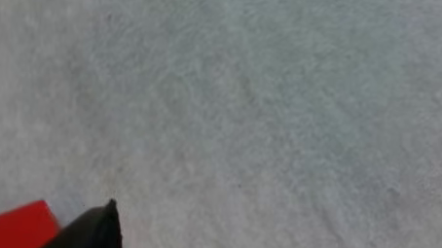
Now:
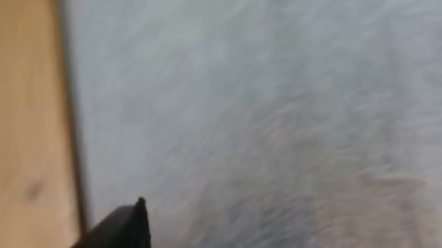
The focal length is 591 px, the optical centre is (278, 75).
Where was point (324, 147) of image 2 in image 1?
[136, 176]
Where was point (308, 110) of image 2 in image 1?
[120, 154]
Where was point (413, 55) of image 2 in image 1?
[193, 103]
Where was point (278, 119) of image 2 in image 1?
[99, 164]
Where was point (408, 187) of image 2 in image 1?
[203, 190]
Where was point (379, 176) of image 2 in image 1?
[180, 188]
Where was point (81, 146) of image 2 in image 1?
out of view
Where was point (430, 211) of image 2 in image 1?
[222, 204]
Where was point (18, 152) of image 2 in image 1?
out of view
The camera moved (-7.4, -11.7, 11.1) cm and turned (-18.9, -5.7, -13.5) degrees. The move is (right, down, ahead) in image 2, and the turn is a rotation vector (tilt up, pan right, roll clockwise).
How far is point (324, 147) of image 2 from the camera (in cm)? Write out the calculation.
In image 1: (136, 176)
Lens distortion: small
Corrected for the turn = (136, 176) rotated by (18.9, 5.7, 13.5) degrees = (200, -48)
Shift in y = -48 − 147 = -195 px
Pixels from centre = -48 − 75 = -123 px
Depth = (focal length × move down − pixels from centre × move ahead) / shift = (591 × (-11.7) − (-123) × 11.1) / (-195) = (-6914.7 − (-1365.3)) / (-195) = -5549.4 / (-195) = 28.5 cm
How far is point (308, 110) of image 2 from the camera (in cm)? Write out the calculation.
In image 1: (120, 154)
Lens distortion: small
Corrected for the turn = (120, 154) rotated by (18.9, 5.7, 13.5) degrees = (188, -73)
Shift in y = -73 − 110 = -183 px
Pixels from centre = -73 − 75 = -148 px
Depth = (focal length × move down − pixels from centre × move ahead) / shift = (591 × (-11.7) − (-148) × 11.1) / (-183) = (-6914.7 − (-1642.8)) / (-183) = -5271.9 / (-183) = 28.8 cm
